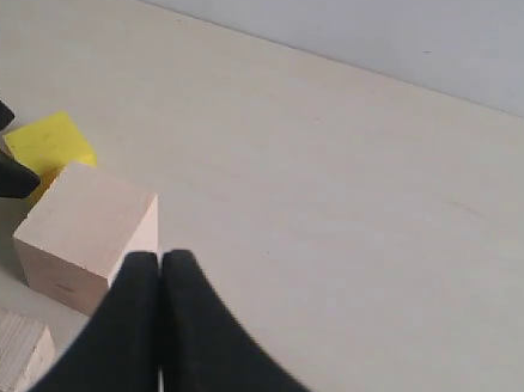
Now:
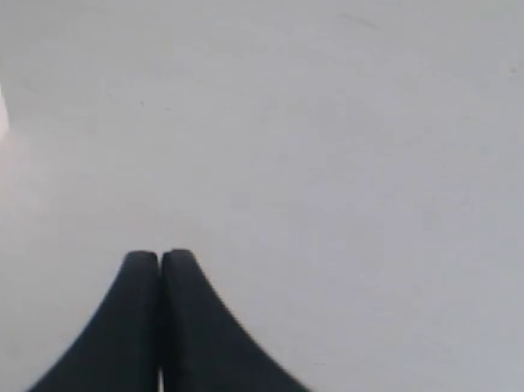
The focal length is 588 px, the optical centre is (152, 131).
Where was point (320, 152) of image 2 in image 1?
[424, 316]
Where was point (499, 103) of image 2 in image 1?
out of view
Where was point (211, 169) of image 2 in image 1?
[325, 315]
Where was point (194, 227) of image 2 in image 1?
[307, 362]
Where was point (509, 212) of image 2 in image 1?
out of view
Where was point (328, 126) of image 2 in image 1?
[433, 294]
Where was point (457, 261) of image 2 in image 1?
out of view
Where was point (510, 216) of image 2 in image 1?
out of view
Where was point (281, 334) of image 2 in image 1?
out of view
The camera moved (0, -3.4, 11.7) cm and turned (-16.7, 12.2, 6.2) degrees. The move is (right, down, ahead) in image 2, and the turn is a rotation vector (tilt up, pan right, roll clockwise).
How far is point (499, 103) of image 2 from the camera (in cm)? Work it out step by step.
Same point in image 1: out of view, so can't triangulate
Depth ≈ 43.5 cm
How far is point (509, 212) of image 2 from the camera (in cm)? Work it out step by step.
Same point in image 1: out of view, so can't triangulate
Depth ≈ 39.5 cm
